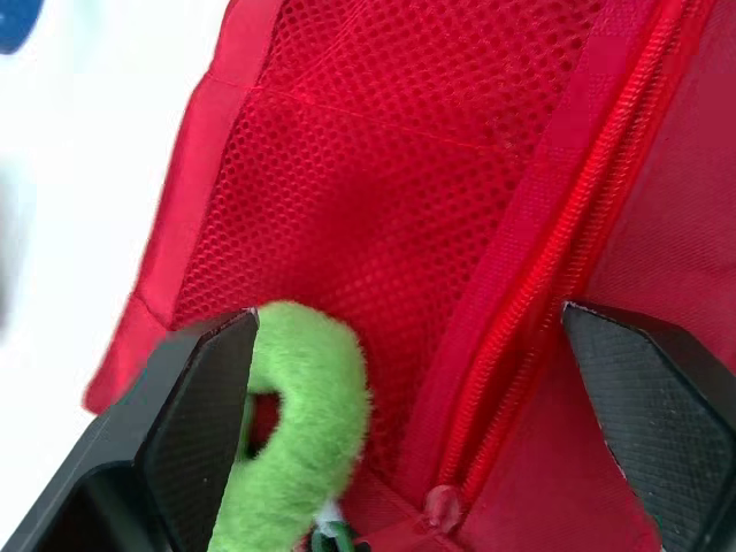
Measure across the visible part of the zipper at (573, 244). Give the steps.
Real size ≈ 1.2 cm
Opposite edges: (548, 232), (597, 256)
Size in the image = √((597 - 548)² + (256 - 232)²) = 55 px
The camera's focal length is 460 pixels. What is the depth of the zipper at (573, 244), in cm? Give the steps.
Depth = focal length × real size / size in the image = 460 × 1.2 / 55 = 10.0 cm
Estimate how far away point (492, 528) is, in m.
0.093
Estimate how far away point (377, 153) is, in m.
0.118
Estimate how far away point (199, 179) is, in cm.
16.1
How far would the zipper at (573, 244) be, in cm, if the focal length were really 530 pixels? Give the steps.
Depth = focal length × real size / size in the image = 530 × 1.2 / 55 = 11.6 cm
